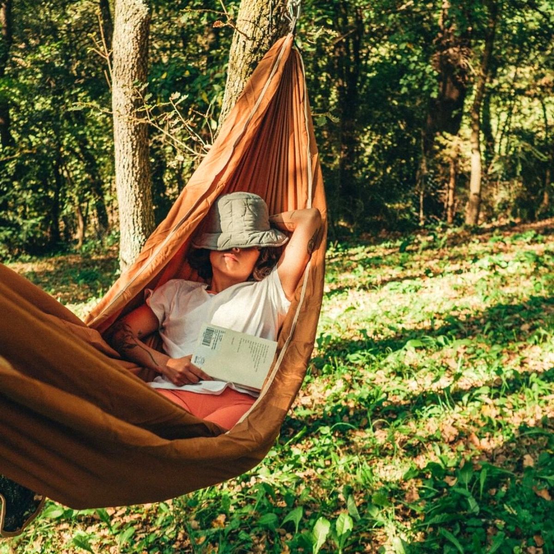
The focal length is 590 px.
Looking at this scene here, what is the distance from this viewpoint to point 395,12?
634cm

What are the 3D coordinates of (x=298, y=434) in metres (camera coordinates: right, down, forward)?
(0.10, 0.75, 2.80)

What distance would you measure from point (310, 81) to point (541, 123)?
10.6 ft

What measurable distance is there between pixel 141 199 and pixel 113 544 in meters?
2.48

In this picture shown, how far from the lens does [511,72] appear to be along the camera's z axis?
7531 millimetres

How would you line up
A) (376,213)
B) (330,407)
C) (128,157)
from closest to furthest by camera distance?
(330,407)
(128,157)
(376,213)

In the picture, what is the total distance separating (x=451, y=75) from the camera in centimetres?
741

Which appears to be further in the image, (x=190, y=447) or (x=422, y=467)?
(x=422, y=467)

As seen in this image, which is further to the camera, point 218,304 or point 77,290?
point 77,290

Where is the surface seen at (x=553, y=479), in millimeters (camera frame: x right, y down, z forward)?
(1048, 769, 2234)

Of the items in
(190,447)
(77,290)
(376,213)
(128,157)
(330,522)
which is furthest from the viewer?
(376,213)

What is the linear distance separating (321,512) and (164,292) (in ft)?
3.47

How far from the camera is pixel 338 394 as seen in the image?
10.2 feet

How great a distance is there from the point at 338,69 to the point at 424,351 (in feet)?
16.2

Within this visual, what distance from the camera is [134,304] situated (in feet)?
7.57

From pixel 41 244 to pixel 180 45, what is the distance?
13.2 feet

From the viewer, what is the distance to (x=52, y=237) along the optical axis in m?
9.48

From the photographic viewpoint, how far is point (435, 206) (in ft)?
25.0

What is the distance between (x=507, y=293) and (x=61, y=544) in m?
3.26

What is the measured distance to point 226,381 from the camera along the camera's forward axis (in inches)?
83.7

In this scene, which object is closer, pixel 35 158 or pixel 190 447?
pixel 190 447

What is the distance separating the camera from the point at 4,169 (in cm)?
853

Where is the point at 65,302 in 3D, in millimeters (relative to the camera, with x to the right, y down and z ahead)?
(-2062, 250, 5742)
